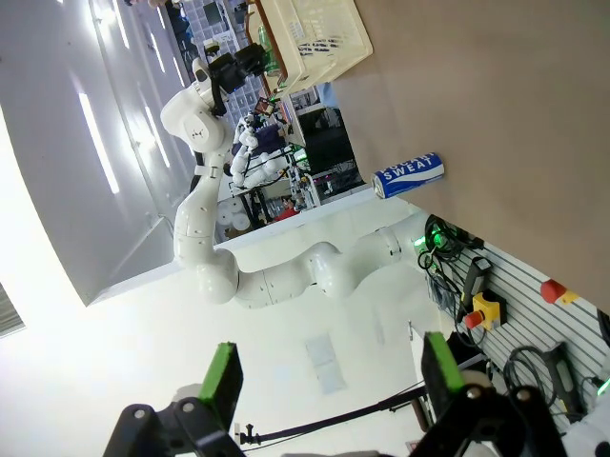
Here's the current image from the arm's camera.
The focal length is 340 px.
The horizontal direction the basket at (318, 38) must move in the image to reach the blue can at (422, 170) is right.
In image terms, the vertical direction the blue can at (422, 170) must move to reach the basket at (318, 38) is up.
